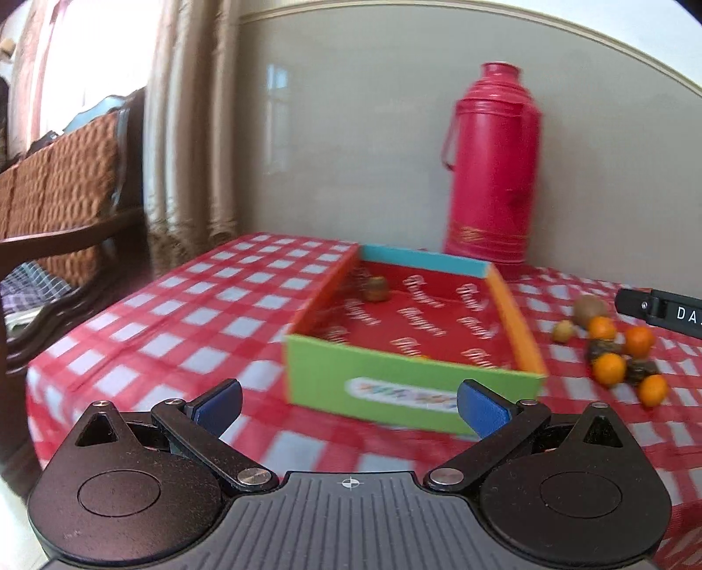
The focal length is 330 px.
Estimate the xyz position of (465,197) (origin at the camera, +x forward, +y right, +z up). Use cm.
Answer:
(46.2, 17.4, 16.1)

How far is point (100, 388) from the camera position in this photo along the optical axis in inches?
7.91

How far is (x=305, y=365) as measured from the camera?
199 mm

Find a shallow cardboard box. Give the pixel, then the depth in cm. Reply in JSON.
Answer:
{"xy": [412, 381], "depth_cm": 18.5}

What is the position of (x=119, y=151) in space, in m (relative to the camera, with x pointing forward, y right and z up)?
(0.568, -0.548, 0.359)

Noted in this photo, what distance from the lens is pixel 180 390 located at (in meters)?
0.217

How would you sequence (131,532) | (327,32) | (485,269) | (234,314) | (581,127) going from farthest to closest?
(327,32) → (581,127) → (485,269) → (234,314) → (131,532)

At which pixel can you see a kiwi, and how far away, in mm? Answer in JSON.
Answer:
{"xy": [590, 309], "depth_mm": 329}

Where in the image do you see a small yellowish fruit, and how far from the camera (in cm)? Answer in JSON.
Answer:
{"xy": [564, 331], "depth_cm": 30.6}

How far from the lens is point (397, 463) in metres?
0.177

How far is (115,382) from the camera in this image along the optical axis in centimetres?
21.1

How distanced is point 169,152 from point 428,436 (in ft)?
2.129

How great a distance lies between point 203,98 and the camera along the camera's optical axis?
0.530 m

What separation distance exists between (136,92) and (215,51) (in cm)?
23.3

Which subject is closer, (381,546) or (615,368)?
(381,546)

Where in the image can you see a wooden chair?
[66,184]

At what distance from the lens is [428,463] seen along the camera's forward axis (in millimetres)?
177

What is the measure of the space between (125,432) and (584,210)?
0.726 meters

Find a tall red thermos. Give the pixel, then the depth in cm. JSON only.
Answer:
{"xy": [491, 167], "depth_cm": 41.5}

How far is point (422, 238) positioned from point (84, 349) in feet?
1.927

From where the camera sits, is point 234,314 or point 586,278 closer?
point 234,314

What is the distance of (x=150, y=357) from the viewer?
9.77 inches
